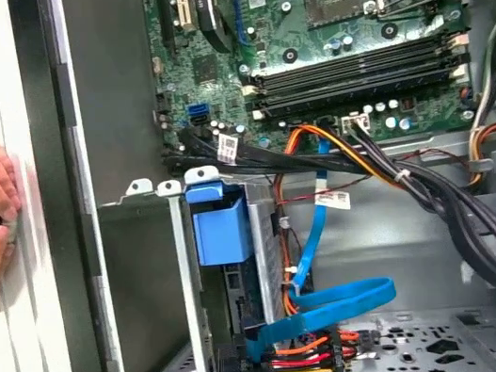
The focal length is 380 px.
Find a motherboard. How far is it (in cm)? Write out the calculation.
Pixel: (253, 62)
Edges: (152, 68), (468, 68)
Span in the image = 468 - 152 = 316 px
Actual span ~ 24.5 cm
Distance from the camera = focal length * actual span / span in the image = 380 * 24.5 / 316 = 29.5 cm
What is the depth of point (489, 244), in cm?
20.7
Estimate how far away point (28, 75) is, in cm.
18.5
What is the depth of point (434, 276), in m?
0.30
